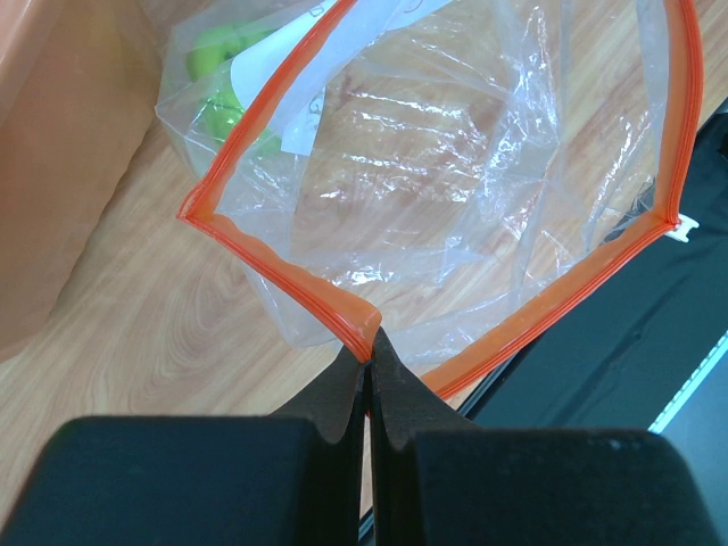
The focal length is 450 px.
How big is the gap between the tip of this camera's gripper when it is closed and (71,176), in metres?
0.142

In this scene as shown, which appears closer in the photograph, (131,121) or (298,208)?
(131,121)

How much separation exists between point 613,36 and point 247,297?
31.2 centimetres

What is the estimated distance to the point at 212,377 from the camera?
11.16 inches

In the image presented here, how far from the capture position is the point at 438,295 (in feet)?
0.999

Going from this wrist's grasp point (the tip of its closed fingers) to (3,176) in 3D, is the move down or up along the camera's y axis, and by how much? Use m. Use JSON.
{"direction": "up", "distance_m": 0.051}

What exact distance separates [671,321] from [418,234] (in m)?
0.208

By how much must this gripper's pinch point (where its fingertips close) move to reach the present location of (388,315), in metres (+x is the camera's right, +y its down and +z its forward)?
(0.012, 0.006, 0.151)

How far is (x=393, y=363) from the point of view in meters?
0.109

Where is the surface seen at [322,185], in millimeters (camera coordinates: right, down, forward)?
(-32, -58, 286)

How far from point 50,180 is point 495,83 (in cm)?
26.2

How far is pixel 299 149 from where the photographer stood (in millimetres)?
274

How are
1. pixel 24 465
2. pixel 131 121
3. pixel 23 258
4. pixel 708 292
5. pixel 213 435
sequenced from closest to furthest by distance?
pixel 213 435
pixel 23 258
pixel 131 121
pixel 24 465
pixel 708 292

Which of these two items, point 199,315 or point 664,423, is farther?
point 664,423

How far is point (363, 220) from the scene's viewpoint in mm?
292

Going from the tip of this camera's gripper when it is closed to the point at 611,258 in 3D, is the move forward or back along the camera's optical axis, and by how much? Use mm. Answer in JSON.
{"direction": "forward", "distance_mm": 26}

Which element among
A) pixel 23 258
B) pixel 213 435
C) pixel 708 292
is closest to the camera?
pixel 213 435

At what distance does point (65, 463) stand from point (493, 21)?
33.9 centimetres

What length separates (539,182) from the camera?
12.21 inches

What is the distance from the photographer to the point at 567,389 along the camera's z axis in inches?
12.69

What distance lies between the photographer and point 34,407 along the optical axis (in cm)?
26.7

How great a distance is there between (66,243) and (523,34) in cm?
30.5

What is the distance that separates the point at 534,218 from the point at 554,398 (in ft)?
0.430

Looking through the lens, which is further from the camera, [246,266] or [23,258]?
[246,266]

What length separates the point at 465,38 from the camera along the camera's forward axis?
0.293 m

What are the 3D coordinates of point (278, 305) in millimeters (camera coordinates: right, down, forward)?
(-59, 18, 281)

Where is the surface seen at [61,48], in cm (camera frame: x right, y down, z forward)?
(-9.2, -6.7, 13.0)
